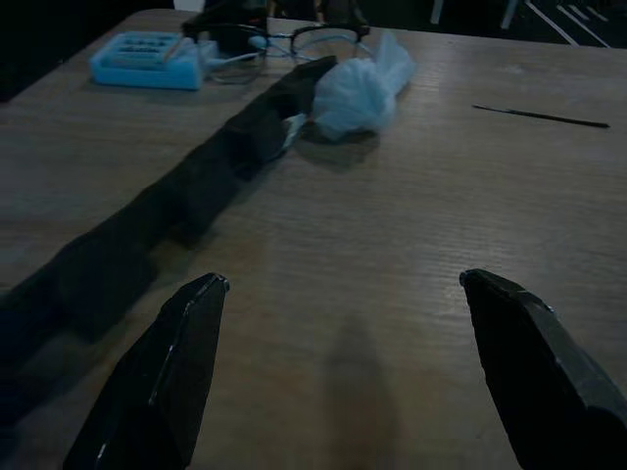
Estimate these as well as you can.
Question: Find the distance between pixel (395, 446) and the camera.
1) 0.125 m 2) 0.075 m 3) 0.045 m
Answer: 1) 0.125 m

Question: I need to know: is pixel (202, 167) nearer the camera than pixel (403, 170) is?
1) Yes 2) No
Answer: 1) Yes

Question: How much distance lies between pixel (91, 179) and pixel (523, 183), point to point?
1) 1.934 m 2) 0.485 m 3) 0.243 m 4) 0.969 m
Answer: 3) 0.243 m

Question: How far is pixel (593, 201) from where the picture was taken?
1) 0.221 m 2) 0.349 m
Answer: 1) 0.221 m

